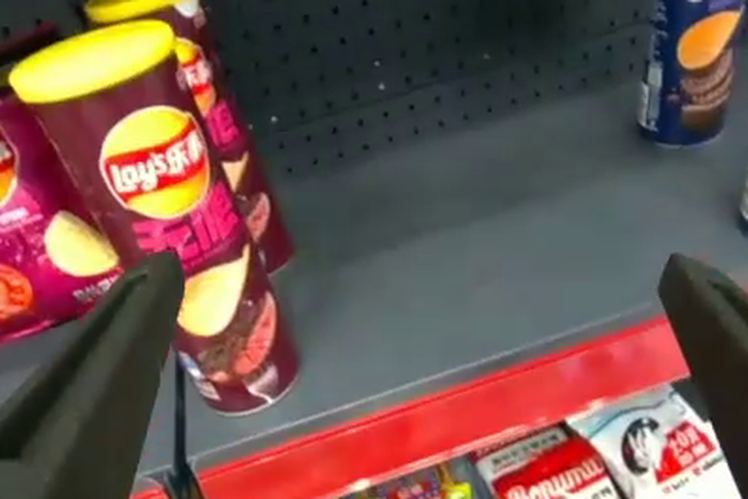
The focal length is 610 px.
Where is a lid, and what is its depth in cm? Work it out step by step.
Position in the image: (102, 57)
Opposite edges: (13, 88), (172, 35)
Apparent size = √((172 - 13)² + (88 - 35)²) = 168 px
Real size ≈ 6.8 cm
Depth = focal length × real size / apparent size = 610 × 6.8 / 168 = 24.7 cm
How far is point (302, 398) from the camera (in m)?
0.356
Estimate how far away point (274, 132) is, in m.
0.557
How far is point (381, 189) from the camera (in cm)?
53.7
